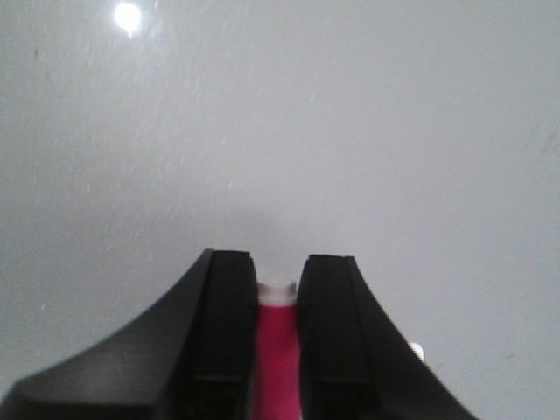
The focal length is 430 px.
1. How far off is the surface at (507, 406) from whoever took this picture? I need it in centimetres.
Roughly 16.0 centimetres
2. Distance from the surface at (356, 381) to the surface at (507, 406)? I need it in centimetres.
Roughly 12.3 centimetres
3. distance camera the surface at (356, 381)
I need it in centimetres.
Roughly 7.1 centimetres
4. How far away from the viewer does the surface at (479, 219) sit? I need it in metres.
Roughly 0.163 metres
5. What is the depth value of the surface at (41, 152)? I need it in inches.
Roughly 5.4 inches
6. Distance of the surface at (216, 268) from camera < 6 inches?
Yes
